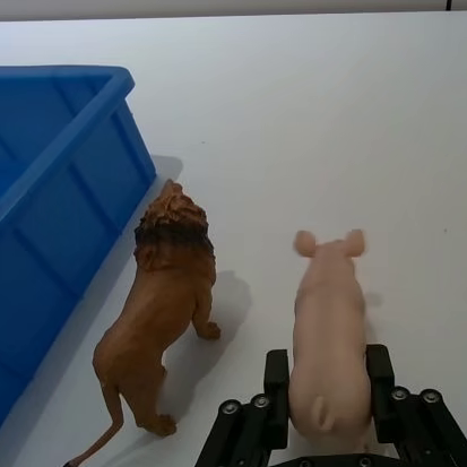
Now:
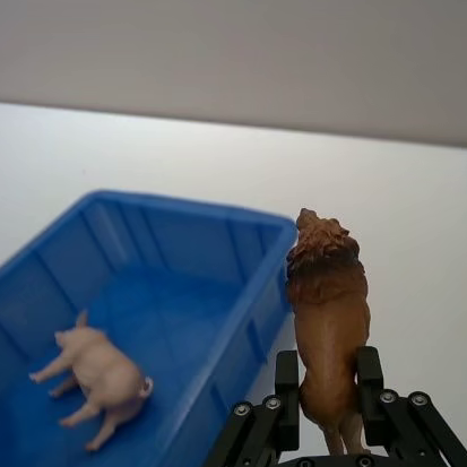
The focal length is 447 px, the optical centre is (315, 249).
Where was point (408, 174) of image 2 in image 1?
[291, 42]
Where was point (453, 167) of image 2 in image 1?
[340, 30]
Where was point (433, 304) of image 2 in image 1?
[309, 157]
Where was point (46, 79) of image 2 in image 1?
out of view
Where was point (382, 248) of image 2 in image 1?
[259, 112]
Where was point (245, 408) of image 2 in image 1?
on the gripper
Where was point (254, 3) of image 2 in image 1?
out of view
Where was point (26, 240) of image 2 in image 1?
out of view
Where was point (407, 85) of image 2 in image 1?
out of view
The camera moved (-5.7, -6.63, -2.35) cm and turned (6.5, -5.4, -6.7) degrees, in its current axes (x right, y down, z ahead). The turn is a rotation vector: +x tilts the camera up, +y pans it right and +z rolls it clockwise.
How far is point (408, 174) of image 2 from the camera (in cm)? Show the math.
In image 1: (291, 42)
Lens distortion: small
Without the rotation = (291, 42) rotated by (-6.5, 5.4, 6.7) degrees = (354, 101)
Shift in y = 101 - 174 = -73 px
Pixels from centre = 101 - 249 = -148 px
Depth = (focal length * move down - pixels from centre * move ahead) / shift = (447 * (-6.63) - (-148) * (-2.35)) / (-73) = (-2963.61 - 347.8) / (-73) = -3311.41 / (-73) = 45.4 cm
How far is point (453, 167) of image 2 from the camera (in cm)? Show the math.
In image 1: (340, 30)
Lens distortion: small
Without the rotation = (340, 30) rotated by (-6.5, 5.4, 6.7) degrees = (402, 94)
Shift in y = 94 - 167 = -73 px
Pixels from centre = 94 - 249 = -155 px
Depth = (focal length * move down - pixels from centre * move ahead) / shift = (447 * (-6.63) - (-155) * (-2.35)) / (-73) = (-2963.61 - 364.25) / (-73) = -3327.86 / (-73) = 45.6 cm
